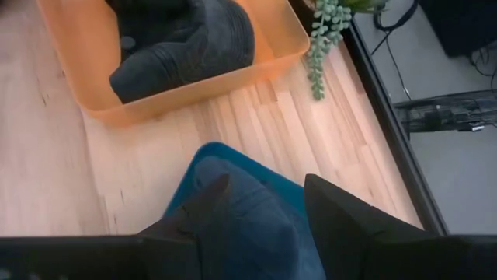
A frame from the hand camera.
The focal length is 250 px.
Suppose the hat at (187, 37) is slid to the right in the camera's view while the gripper stays still. Relative to the gripper, is the hat moving away from it or toward it?
=> toward it
Would nudging the hat a little to the right in the camera's view make the gap between the hat and the gripper smaller or larger?
=> smaller
